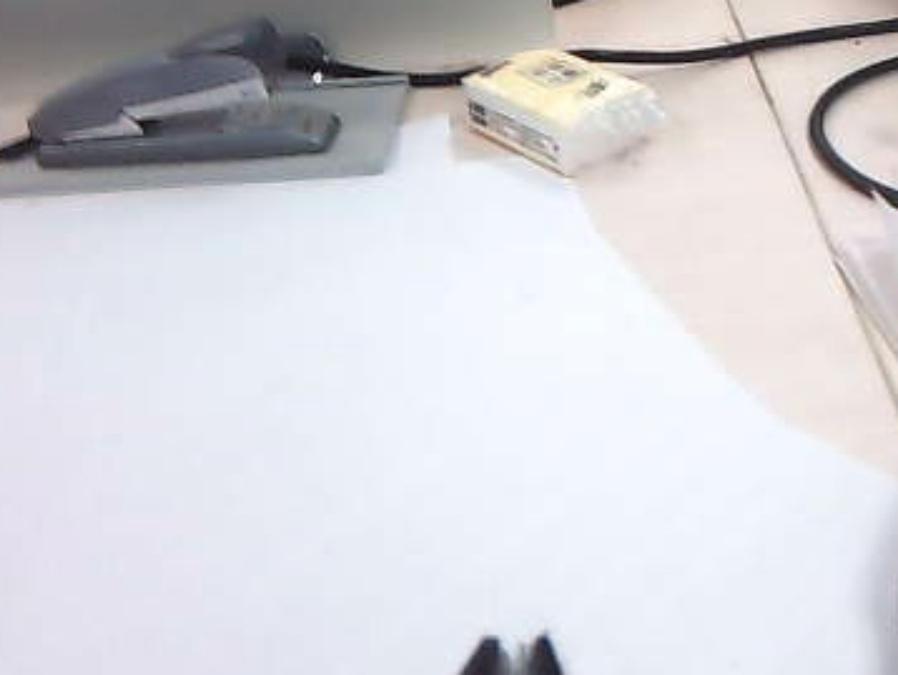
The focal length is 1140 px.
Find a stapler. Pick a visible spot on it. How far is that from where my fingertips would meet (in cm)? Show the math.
Where the fingertips would meet: pixel (512, 654), depth ≈ 9.6 cm
Stapler: pixel (194, 101), depth ≈ 52.2 cm
Ahead = object depth − fingertip depth = 52.2 − 9.6 = 42.6 cm
Right of the fingertips ≈ -18.5 cm
Down from the fingertips ≈ -8.6 cm
Total distance = √(ahead² + right² + down²) = √(42.6² + (-18.5)² + (-8.6)²) = 47.2 cm
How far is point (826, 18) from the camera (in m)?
0.639
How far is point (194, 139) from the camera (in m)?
0.526
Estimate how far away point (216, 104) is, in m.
0.524
